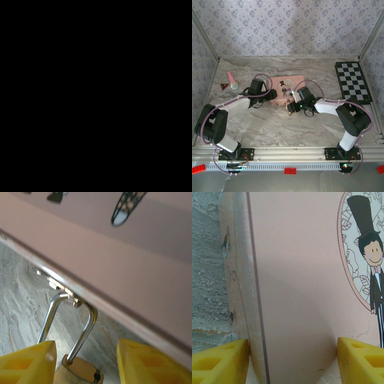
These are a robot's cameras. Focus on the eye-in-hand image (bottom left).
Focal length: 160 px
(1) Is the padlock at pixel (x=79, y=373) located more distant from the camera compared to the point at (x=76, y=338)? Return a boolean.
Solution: False
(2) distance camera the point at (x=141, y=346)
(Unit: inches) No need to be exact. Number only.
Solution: 3
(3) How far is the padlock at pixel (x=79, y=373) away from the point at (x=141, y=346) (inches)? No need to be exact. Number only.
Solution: 2
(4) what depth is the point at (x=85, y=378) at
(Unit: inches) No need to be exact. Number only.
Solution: 4
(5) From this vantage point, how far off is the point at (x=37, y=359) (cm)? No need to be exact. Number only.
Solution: 7
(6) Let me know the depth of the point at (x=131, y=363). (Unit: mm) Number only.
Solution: 66
